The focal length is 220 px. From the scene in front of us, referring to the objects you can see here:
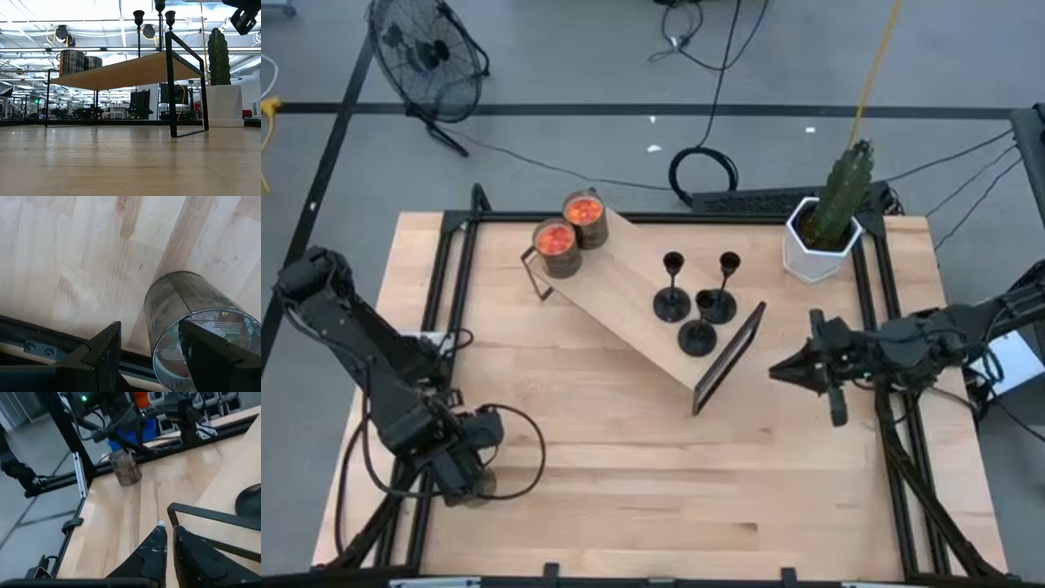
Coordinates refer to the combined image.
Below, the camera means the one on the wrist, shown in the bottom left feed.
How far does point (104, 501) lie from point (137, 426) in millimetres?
233

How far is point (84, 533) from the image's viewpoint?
0.56 meters

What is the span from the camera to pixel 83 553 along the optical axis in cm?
49.6

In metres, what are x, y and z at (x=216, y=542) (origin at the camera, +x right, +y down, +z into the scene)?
(0.088, 0.053, 0.214)

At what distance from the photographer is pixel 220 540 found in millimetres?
212

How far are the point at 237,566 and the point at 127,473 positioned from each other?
58.9cm

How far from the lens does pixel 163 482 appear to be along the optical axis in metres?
0.61

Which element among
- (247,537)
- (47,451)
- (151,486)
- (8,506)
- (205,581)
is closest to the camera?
(205,581)

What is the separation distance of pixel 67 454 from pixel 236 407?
8.239 ft

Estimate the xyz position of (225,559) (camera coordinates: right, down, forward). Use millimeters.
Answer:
(31, 22, 67)

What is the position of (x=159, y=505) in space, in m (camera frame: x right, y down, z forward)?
(0.073, 0.039, 0.530)

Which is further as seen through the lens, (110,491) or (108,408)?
(110,491)

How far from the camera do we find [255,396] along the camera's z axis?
276.9cm

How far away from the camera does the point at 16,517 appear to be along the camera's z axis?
278.8cm

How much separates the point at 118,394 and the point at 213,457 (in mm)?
312

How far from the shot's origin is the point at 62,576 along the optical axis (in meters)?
0.46

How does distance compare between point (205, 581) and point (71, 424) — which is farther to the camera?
point (71, 424)

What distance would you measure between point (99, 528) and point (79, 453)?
30.5 centimetres

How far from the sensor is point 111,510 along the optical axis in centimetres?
59.3

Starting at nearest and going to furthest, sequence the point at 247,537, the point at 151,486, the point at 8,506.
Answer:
the point at 247,537
the point at 151,486
the point at 8,506

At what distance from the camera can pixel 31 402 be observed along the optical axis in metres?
5.41

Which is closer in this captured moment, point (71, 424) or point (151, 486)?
point (151, 486)

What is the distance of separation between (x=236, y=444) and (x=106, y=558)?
48.8 cm
